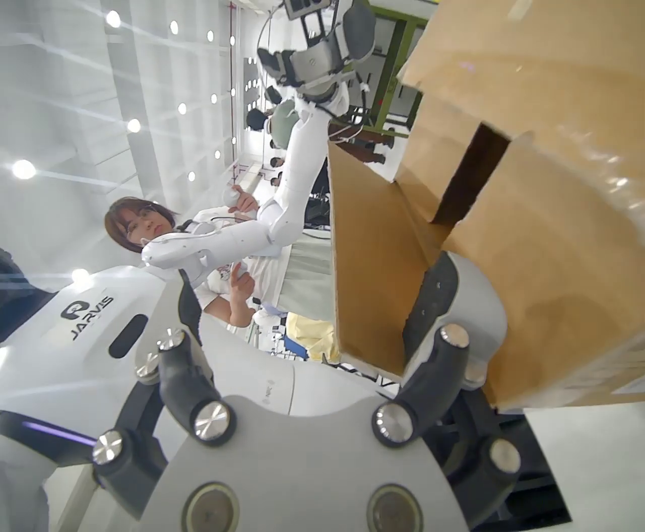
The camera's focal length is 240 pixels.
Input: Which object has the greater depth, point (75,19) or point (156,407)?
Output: That would be point (75,19).
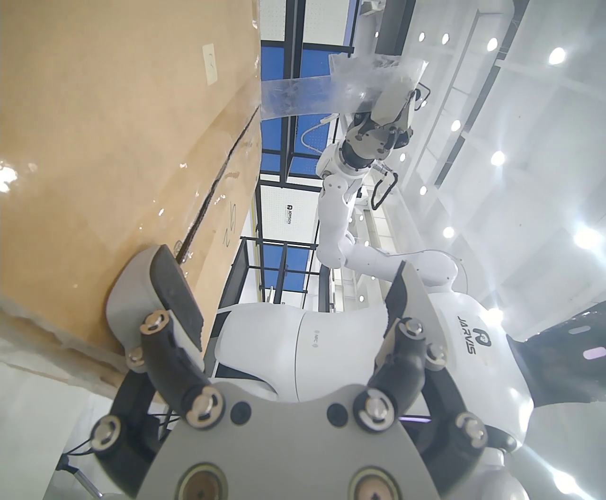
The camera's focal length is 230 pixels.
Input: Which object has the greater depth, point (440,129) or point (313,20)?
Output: That would be point (440,129).
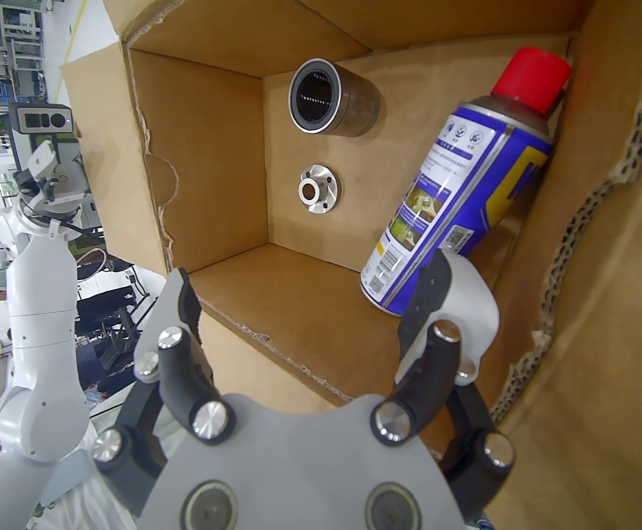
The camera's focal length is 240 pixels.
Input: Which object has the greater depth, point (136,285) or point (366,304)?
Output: That would be point (136,285).
